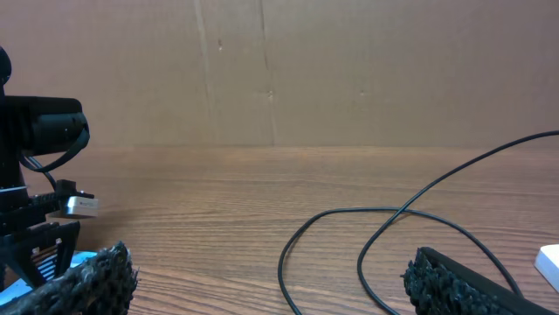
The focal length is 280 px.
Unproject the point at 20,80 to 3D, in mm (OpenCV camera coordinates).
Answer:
(-685, -201, 750)

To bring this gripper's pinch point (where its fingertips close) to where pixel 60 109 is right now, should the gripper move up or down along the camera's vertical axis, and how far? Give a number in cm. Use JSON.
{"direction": "up", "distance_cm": 9.0}

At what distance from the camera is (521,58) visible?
19.08 inches

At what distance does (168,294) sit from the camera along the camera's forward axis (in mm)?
313

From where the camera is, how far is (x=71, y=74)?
0.707 metres

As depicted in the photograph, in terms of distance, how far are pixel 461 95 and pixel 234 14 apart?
467mm

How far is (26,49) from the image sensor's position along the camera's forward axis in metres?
0.705

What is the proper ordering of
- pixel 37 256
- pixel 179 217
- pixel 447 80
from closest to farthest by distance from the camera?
pixel 37 256 → pixel 179 217 → pixel 447 80

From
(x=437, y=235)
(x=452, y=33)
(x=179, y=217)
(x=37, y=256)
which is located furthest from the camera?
(x=452, y=33)

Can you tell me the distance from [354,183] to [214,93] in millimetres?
368

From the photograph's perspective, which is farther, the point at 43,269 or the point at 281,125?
the point at 281,125

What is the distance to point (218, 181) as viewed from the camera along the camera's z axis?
20.99 inches

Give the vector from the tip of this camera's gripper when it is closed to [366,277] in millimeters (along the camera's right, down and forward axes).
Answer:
(97, 97, 211)

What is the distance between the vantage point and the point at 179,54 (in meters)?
0.625

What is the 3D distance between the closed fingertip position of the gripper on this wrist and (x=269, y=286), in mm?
240

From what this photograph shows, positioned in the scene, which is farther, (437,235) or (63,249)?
(437,235)

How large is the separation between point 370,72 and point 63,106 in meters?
0.498

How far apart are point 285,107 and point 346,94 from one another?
0.431 ft

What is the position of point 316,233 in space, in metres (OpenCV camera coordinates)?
(0.053, 0.103, 0.379)

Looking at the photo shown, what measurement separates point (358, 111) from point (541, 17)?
32.0 cm

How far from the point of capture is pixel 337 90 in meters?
0.579

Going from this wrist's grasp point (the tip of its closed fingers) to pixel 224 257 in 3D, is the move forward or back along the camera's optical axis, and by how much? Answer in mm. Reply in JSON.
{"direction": "forward", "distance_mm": 259}

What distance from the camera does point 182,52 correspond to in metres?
0.621

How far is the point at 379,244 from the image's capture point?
348 millimetres

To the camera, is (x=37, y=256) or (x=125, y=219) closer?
(x=37, y=256)

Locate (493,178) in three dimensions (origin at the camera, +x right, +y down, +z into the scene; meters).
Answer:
(0.354, 0.035, 0.458)

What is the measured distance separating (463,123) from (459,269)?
577 mm
